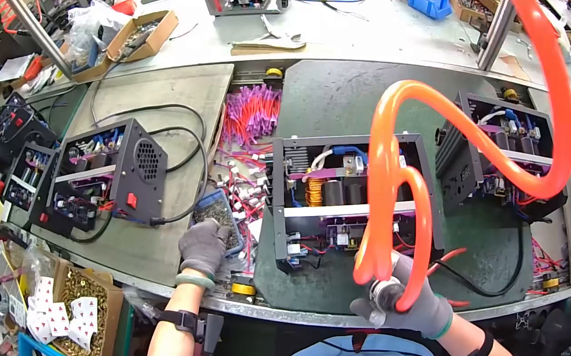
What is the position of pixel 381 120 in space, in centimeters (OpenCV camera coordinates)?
(3.6, -2.1, 9.7)

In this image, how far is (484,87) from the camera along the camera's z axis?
0.588 m

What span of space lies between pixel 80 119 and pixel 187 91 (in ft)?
1.421

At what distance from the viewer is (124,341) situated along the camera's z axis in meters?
0.439

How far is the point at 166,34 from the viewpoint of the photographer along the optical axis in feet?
2.702

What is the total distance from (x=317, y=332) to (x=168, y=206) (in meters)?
0.443

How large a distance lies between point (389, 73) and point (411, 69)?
67 mm

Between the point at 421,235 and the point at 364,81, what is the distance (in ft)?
1.931

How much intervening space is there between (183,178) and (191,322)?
1.068ft

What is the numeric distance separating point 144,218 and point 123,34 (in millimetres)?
870

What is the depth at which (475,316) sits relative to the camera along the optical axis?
1.249 ft

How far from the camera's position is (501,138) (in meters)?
0.373

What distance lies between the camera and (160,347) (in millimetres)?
314

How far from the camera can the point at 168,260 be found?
516 mm

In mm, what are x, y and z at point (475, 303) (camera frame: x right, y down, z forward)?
(356, 236, 385)

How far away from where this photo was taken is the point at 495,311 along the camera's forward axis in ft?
1.211

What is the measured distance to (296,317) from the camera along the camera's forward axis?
439 millimetres

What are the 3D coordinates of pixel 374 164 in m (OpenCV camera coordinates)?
(0.031, -0.005, 0.093)
